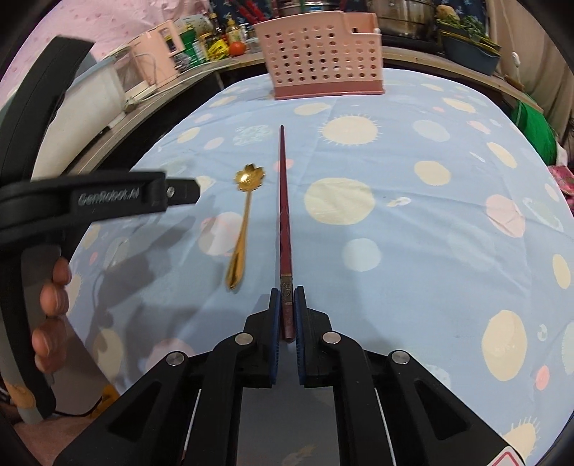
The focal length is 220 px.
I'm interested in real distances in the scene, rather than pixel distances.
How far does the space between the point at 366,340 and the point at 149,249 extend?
195mm

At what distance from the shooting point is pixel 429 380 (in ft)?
0.167

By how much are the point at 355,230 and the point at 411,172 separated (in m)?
0.082

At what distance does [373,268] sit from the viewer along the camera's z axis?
12.8 cm

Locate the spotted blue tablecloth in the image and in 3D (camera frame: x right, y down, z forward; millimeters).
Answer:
(412, 251), at (80, 7, 128)

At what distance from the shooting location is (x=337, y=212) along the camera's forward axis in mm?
158

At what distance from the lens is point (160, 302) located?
0.480 feet

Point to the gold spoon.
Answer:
(244,222)

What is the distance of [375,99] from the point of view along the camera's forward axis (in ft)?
0.848

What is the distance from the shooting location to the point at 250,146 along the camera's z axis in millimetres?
240

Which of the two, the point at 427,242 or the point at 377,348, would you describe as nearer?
the point at 377,348

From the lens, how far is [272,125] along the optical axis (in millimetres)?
259

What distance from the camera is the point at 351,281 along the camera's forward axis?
127mm

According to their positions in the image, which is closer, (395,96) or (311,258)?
(311,258)

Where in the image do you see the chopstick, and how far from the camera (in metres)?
(284, 201), 0.168 metres

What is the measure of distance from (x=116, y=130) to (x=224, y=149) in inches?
11.87

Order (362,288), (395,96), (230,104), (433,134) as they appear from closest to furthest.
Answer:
(362,288) < (433,134) < (395,96) < (230,104)

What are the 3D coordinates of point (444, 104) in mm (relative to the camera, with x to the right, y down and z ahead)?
(244, -214, 234)

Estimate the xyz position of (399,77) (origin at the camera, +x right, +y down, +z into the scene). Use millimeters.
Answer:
(229, -340, 325)

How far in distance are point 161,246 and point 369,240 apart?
0.172 meters
